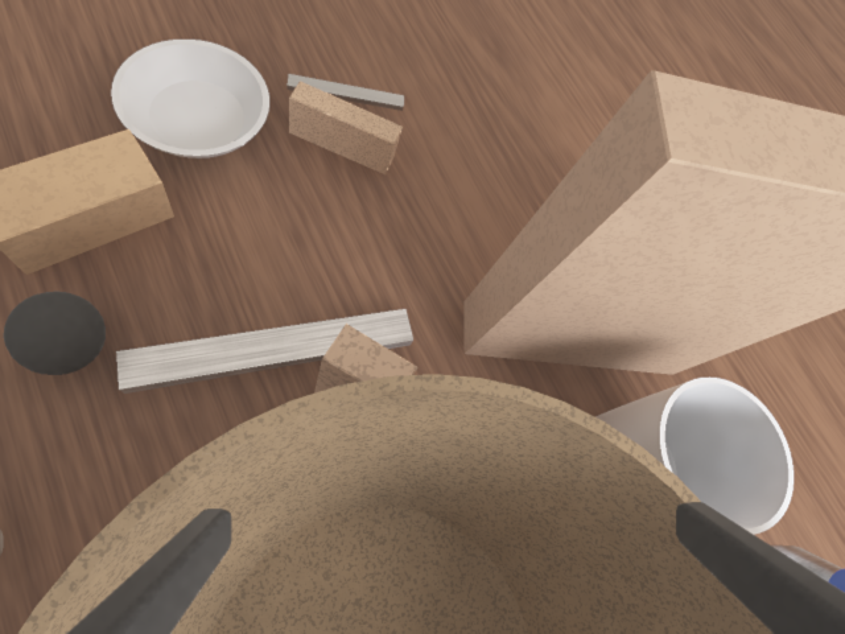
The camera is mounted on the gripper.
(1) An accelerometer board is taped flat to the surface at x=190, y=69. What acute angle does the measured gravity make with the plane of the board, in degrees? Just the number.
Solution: 39
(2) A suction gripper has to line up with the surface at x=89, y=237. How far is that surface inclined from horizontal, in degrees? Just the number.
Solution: 90
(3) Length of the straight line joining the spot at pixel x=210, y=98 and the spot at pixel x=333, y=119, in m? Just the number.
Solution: 0.085
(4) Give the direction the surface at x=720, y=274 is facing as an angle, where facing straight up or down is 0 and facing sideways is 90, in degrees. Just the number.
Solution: 90
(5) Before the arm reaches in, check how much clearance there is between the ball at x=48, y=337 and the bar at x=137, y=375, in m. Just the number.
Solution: 0.006
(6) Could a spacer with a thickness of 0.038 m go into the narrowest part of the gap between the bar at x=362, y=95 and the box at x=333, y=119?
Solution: no
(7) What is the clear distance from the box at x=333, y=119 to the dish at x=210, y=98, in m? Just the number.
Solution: 0.012
